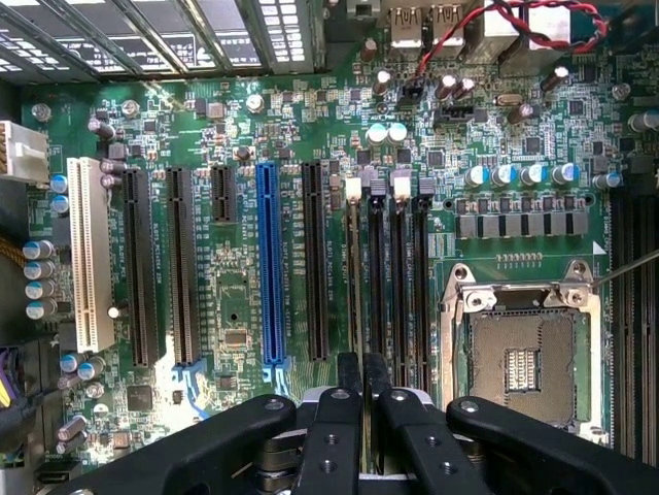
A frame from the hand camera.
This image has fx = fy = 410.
Give the 3D distance separating point x=137, y=65 and point x=22, y=343. Answer in m.

Somewhere around 0.13m.

depth from camera for point x=53, y=457
Answer in m.

0.19m or so.

If I'm looking through this camera, how far away is point x=227, y=290 in m?

Close to 0.19m.

Next, the distance between point x=105, y=454 and point x=169, y=66. Answer in m.

~0.19m

